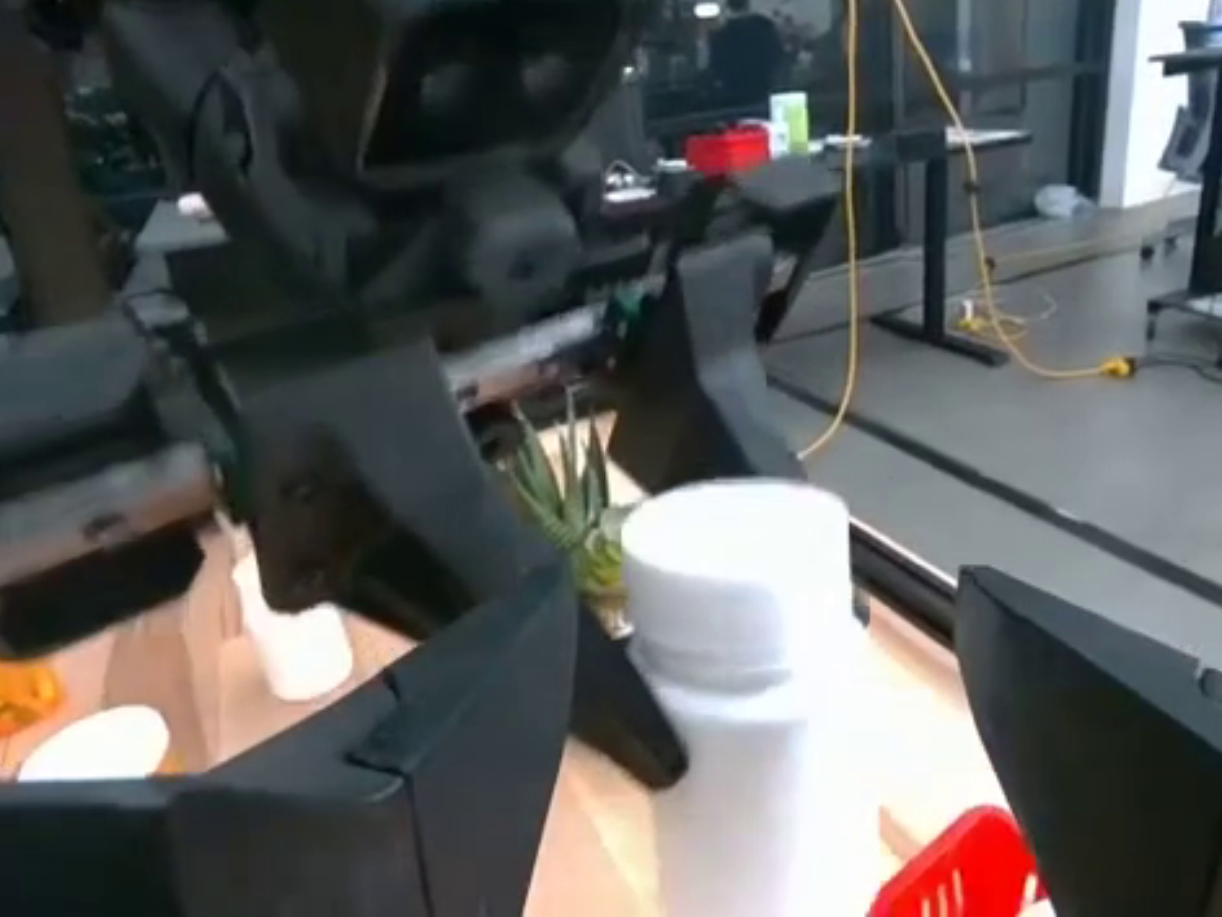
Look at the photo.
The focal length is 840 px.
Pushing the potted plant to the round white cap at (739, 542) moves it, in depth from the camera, closer
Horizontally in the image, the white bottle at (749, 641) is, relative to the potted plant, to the right.
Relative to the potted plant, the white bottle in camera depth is closer.
